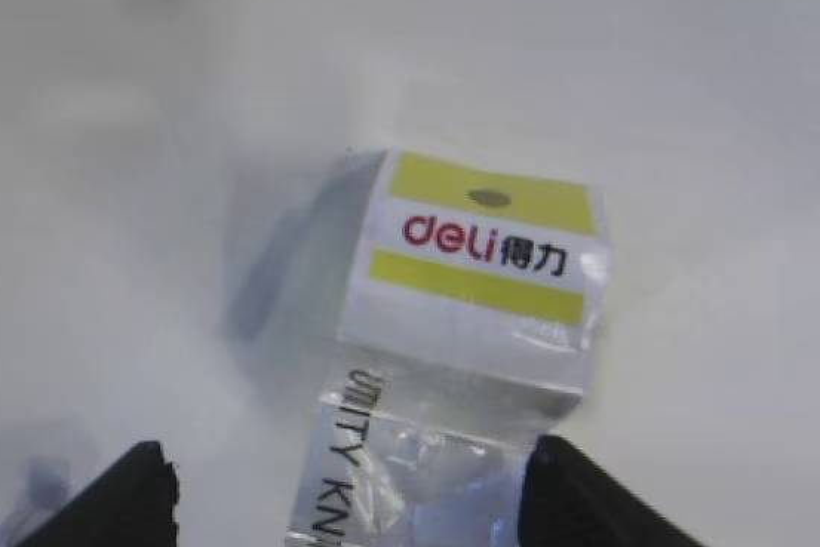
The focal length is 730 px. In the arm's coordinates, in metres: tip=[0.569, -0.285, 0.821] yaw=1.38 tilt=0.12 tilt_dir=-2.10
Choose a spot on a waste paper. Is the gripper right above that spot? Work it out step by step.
Waste paper: pixel (442, 409)
Going straight down, the gripper lands at: (343, 452)
Gap right in the image: about 0.017 m
Gap up in the image: about 0.009 m
Image right, in the arm's axes = (cos(yaw), sin(yaw)) = (cos(1.38), sin(1.38)) = (0.190, 0.982)
Image up, in the arm's axes = (-sin(yaw), cos(yaw)) = (-0.982, 0.190)
Move = gap right * image right + gap up * image up = 0.017 * (0.190, 0.982) + 0.009 * (-0.982, 0.190) = (-0.006, 0.018) m
New position = tip + move = (0.569, -0.285) + (-0.006, 0.018) = (0.563, -0.267) m
Length of the move = sqrt((-0.006)^2 + 0.018^2) = 0.019 m
Lined up (within 0.02 m)? 0.019 < 0.02, so yes
